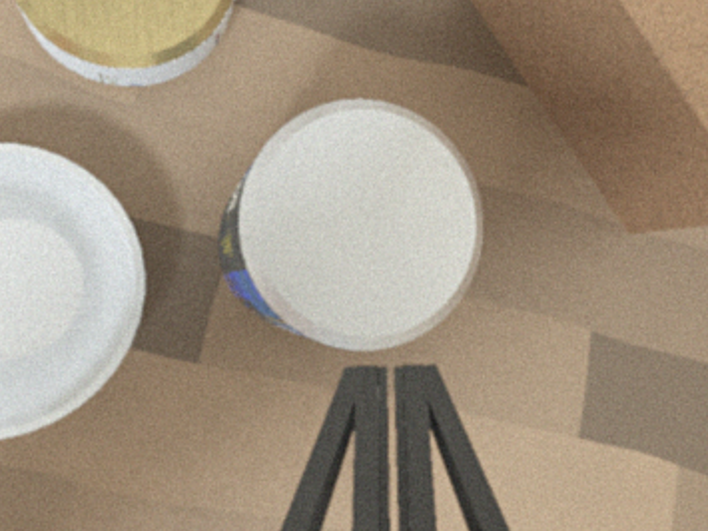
Of the can near (x=354, y=226) and the box near (x=703, y=16), the manipulator's fingertips sit nearer to the can.
Along the gripper's pointing direction, the surface at (x=140, y=276) lies ahead of the fingertips by 12.9 centimeters.
From the hand's current position, the surface at (x=10, y=330) is to the left.
With respect to the fingers, the surface at (x=529, y=238) is located on the right.
Along the tool axis, the surface at (x=10, y=330) sits beyond the tool tip by 12.9 centimeters.
Moving straight along its axis, the tool tip reaches the level of the surface at (x=529, y=238) after 19.8 centimeters.
